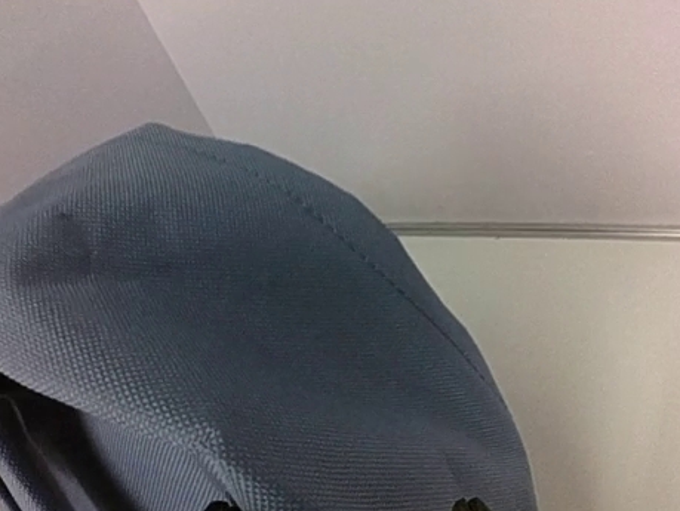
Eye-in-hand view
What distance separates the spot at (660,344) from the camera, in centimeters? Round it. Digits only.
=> 41
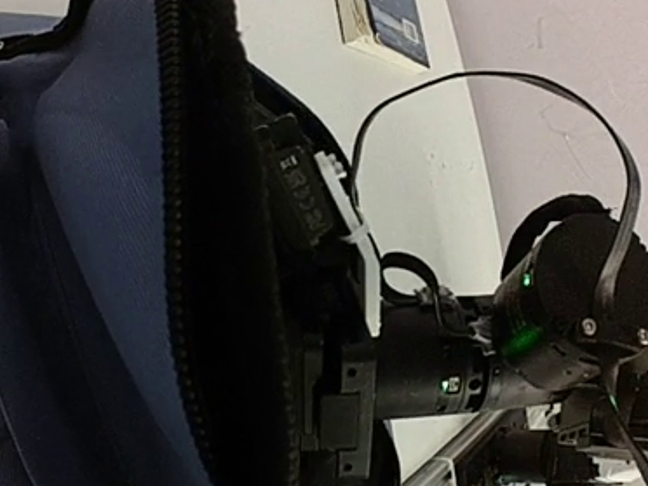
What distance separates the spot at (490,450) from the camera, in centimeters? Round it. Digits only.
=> 61
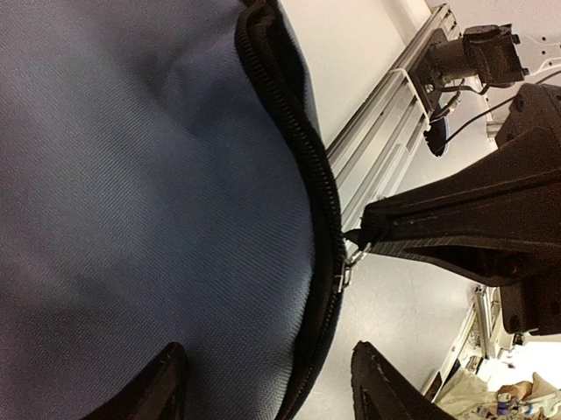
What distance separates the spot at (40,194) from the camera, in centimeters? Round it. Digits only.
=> 10
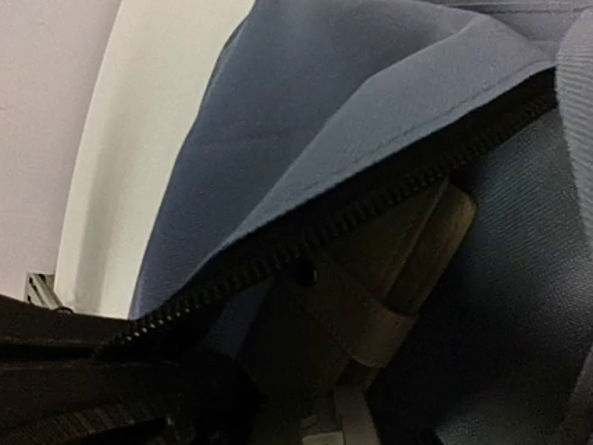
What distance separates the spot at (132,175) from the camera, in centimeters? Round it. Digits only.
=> 46
